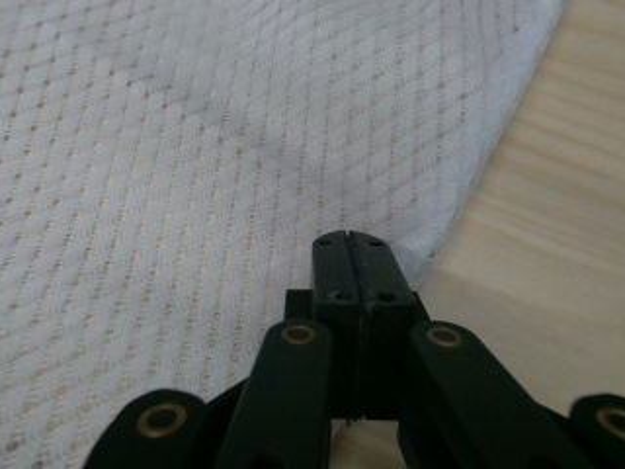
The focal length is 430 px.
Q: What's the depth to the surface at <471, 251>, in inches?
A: Around 5.8 in.
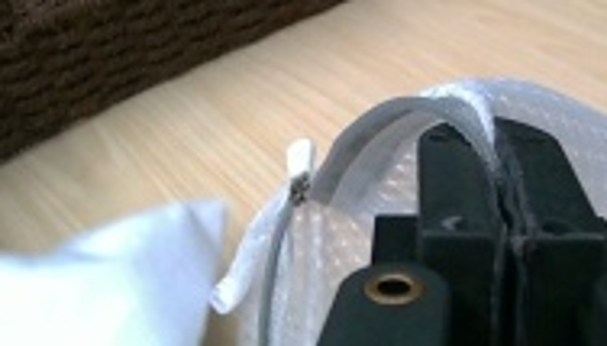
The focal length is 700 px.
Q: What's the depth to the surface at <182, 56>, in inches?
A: Around 17.0 in.
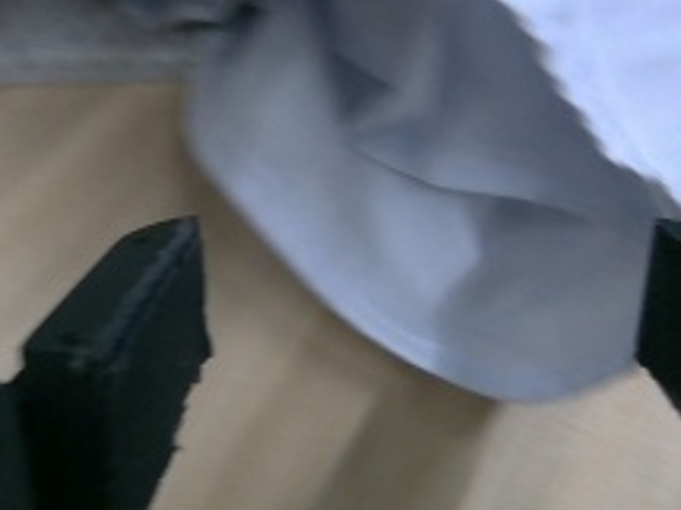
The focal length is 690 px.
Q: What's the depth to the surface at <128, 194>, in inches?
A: Around 5.9 in.
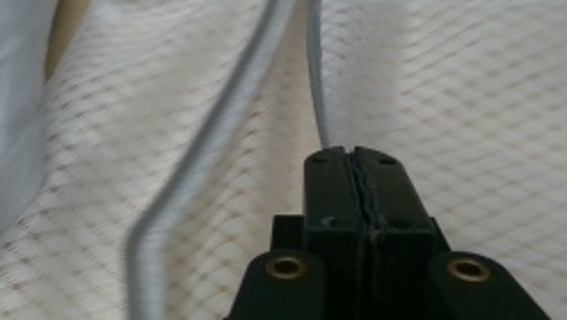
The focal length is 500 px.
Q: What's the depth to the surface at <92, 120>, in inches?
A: Around 6.8 in.
